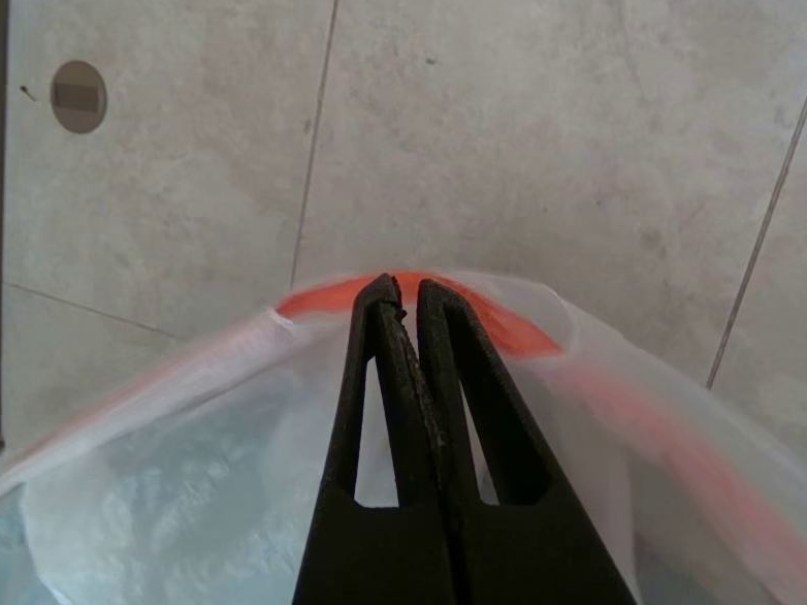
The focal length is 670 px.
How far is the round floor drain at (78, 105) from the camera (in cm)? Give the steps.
True span ≈ 6.0 cm
Edge pixels: (78, 61), (78, 133)
Span in the image = 133 - 61 = 72 px
Distance = focal length * true span / span in the image = 670 * 6.0 / 72 = 55.8 cm
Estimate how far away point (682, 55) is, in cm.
40.3
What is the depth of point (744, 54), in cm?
39.1
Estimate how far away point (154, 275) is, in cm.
58.0
